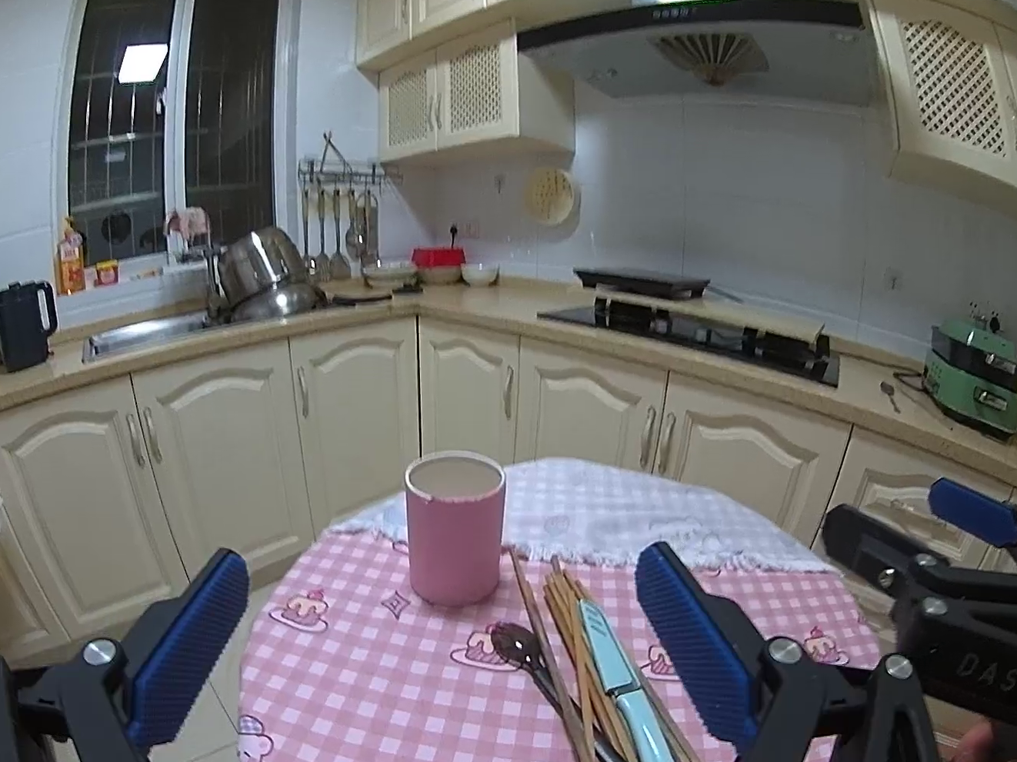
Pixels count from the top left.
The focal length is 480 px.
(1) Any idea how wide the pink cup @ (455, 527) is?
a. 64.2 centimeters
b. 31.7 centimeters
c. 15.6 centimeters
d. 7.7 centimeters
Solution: d
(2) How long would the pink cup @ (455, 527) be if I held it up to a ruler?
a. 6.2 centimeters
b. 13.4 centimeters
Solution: b
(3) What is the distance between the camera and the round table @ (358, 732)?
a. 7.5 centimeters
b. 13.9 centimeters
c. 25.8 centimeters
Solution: c
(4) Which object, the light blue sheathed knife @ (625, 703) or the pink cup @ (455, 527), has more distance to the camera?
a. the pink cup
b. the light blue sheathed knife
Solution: a
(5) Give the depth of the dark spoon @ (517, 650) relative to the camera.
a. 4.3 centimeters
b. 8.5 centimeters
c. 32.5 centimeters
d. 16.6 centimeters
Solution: c
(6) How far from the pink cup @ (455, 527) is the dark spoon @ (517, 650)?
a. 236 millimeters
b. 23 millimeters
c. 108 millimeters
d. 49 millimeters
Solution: c
